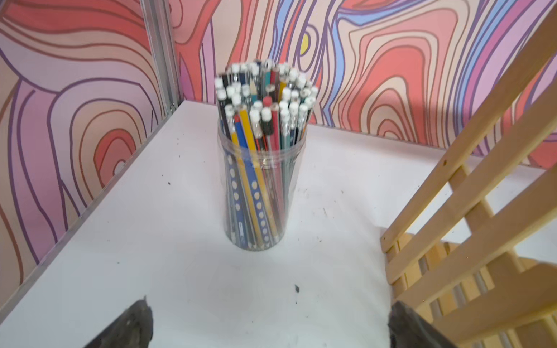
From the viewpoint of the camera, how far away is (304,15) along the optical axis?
419mm

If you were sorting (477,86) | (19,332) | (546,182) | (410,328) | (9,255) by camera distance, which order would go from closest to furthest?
(410,328)
(546,182)
(19,332)
(9,255)
(477,86)

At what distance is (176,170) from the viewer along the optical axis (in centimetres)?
37.1

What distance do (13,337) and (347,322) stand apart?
0.32 meters

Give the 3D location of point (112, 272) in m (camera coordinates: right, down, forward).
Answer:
(-0.186, 0.104, 0.256)

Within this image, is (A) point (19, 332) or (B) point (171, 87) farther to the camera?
(B) point (171, 87)

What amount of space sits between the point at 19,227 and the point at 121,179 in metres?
0.12

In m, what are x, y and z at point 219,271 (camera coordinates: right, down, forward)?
(-0.069, 0.107, 0.273)

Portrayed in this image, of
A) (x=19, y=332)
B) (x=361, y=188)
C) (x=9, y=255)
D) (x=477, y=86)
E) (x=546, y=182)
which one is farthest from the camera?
(x=477, y=86)

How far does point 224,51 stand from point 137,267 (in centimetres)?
38.9

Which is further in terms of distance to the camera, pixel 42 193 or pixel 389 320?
pixel 42 193

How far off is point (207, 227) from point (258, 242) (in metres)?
0.07

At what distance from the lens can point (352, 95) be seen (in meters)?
0.49

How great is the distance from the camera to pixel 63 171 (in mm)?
309

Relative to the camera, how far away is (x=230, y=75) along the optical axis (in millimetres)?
195

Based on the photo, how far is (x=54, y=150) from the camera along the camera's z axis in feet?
0.95

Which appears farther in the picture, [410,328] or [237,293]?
[237,293]

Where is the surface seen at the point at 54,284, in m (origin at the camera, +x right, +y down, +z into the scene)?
(-0.238, 0.110, 0.240)

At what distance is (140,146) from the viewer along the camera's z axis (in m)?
0.47

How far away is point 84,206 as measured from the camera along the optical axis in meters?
0.35

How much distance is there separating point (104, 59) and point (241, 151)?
305mm

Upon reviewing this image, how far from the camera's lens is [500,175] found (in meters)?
0.17

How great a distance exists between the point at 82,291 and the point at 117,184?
0.474ft
